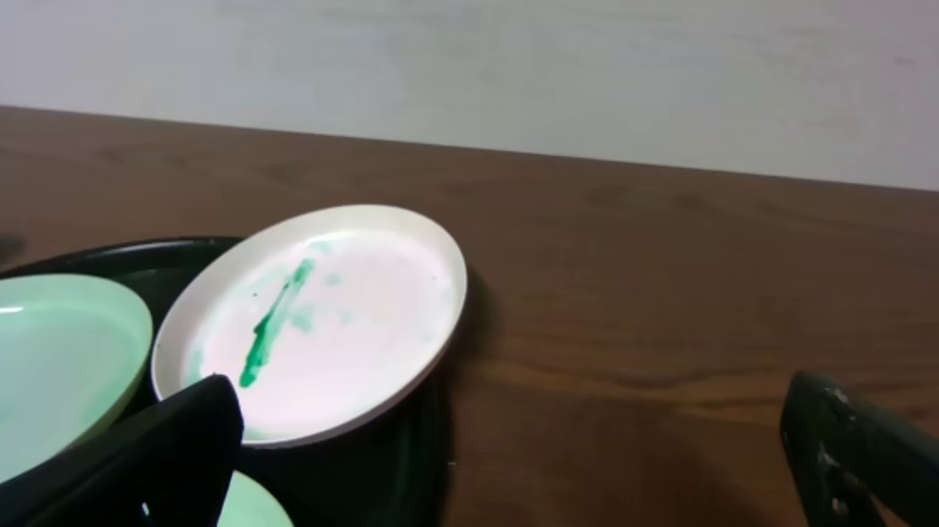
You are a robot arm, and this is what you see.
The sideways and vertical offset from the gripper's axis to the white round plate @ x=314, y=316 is 11.8cm left and 12.6cm down.
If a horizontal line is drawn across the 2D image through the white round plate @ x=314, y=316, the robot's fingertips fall below it.
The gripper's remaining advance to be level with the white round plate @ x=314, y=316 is 21.5cm.
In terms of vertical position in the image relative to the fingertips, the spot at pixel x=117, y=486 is further down.
